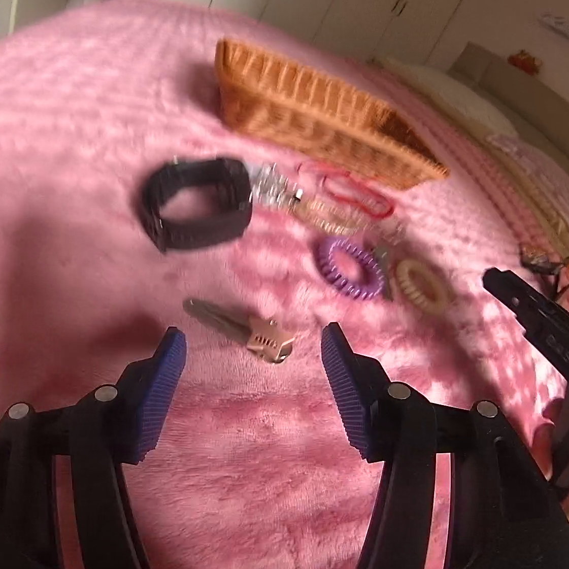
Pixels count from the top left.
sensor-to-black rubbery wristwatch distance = 177 mm
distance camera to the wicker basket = 232 mm
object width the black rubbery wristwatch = 61 mm
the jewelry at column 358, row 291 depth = 194 mm
